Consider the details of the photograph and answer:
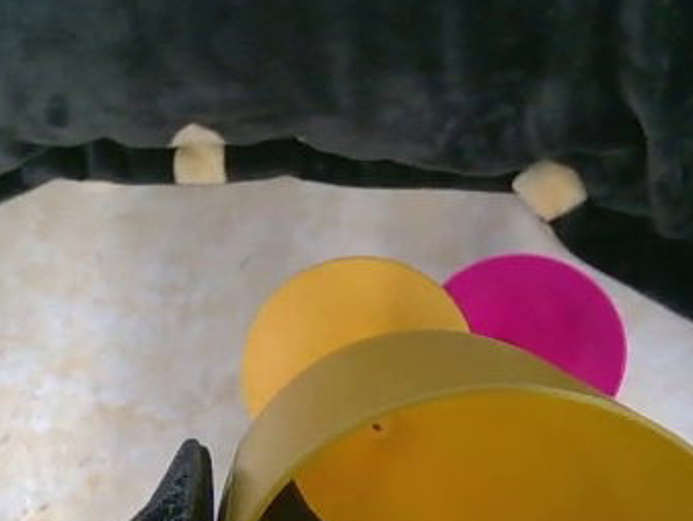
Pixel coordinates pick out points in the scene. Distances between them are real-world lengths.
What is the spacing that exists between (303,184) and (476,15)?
190 millimetres

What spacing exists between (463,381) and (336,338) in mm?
146

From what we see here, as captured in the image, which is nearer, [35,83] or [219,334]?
[35,83]

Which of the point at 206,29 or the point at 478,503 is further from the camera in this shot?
the point at 206,29

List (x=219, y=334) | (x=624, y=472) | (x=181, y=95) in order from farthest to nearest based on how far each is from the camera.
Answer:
(x=219, y=334)
(x=181, y=95)
(x=624, y=472)

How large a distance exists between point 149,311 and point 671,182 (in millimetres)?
315

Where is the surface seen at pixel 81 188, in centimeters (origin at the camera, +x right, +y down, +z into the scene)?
(-17.9, -4.9, 53.7)

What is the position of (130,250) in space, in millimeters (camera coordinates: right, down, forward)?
(-144, -7, 529)

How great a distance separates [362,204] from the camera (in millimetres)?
515

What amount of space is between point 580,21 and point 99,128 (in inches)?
9.69

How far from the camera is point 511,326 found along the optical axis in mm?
344

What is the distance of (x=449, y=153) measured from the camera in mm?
437

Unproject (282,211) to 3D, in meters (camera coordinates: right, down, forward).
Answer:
(-0.041, -0.031, 0.520)

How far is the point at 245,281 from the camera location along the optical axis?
51.8 centimetres

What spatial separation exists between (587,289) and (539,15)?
0.12m

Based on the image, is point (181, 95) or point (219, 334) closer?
point (181, 95)

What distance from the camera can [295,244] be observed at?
1.696ft

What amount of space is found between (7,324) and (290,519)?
19.29 inches

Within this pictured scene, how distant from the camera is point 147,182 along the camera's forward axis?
52.5 cm

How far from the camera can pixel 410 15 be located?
0.36 metres

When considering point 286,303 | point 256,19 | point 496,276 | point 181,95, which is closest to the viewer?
point 286,303

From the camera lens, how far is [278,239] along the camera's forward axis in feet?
1.70

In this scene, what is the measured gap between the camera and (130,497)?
1.679 feet
